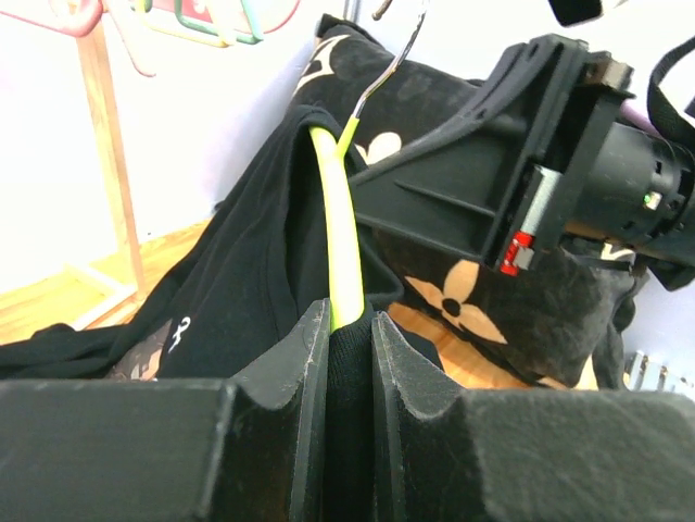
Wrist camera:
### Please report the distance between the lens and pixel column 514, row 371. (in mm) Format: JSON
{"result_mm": 610}

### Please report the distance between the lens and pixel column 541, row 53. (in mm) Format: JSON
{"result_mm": 170}

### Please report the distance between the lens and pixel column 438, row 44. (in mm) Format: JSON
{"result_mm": 732}

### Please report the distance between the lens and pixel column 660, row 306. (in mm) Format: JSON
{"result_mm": 668}

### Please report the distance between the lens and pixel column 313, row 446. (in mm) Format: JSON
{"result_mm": 75}

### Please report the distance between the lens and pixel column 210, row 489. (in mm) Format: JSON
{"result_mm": 32}

